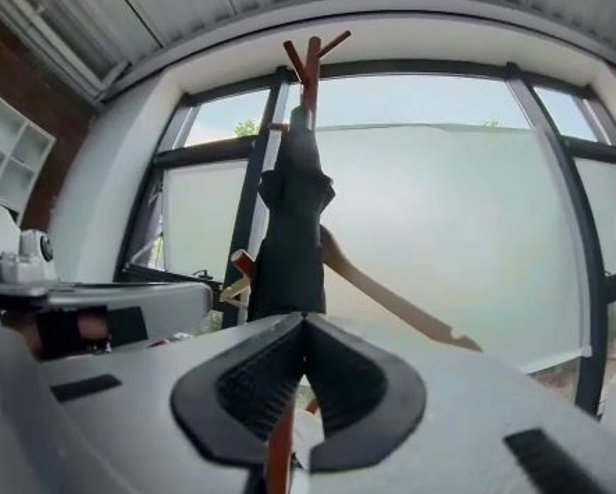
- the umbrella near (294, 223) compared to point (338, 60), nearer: the umbrella near (294, 223)
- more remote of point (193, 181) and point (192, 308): point (193, 181)
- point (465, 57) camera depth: 33.1 inches
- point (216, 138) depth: 50.5 inches
